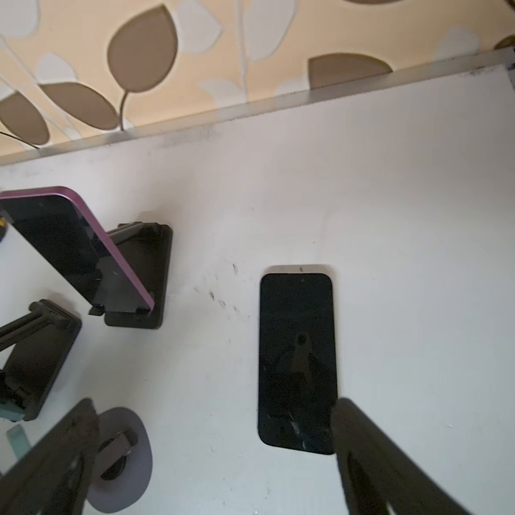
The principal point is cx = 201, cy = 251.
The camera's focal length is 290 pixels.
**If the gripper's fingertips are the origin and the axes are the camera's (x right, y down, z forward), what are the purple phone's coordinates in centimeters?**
(-11.4, -7.1, 10.8)

